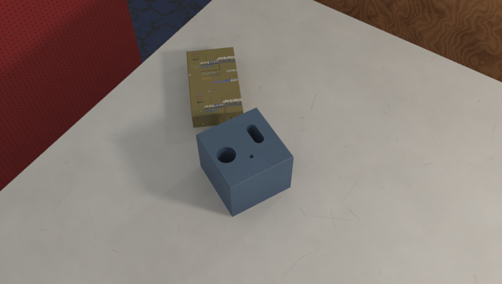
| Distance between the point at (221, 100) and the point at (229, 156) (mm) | 95 |
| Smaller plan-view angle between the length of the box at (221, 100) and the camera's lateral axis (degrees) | 83 |
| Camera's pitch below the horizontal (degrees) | 55 |
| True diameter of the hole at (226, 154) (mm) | 20 |
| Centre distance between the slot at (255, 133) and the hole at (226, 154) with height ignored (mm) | 39 |
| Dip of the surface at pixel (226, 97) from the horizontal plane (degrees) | 0 |
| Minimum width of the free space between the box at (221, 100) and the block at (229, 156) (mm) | 29 |
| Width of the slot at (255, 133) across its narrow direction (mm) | 11 |
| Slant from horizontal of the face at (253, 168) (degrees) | 0 |
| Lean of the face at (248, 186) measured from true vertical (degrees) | 0 |
